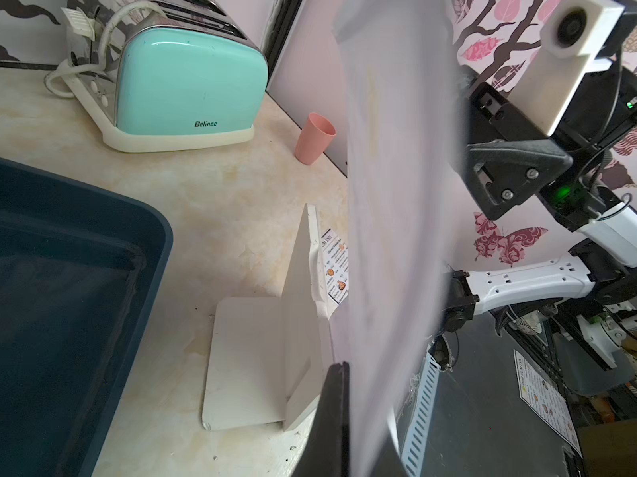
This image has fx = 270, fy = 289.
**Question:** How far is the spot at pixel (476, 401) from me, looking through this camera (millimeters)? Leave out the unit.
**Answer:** 532

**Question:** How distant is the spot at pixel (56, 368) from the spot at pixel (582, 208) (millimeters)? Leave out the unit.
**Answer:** 549

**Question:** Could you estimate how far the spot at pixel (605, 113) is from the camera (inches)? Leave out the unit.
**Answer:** 8.2

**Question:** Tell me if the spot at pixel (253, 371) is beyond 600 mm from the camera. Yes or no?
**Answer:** no

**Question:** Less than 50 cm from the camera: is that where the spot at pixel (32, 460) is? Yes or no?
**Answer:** yes

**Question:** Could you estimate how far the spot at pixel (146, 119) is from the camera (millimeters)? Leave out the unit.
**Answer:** 425

